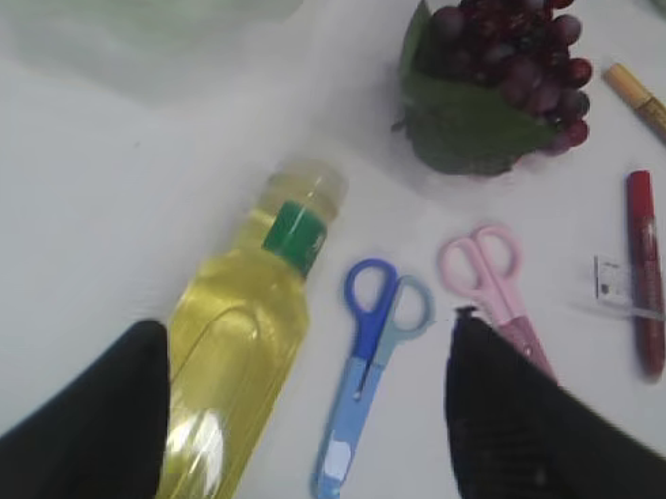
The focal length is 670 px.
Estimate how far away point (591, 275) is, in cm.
40.2
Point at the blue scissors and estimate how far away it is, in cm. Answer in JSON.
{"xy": [364, 362], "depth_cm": 34.8}
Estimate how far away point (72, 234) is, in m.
0.341
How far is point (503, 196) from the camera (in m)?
0.407
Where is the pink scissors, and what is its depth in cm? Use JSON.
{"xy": [494, 286], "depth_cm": 38.0}
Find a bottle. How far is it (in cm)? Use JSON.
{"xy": [235, 362], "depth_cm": 28.3}
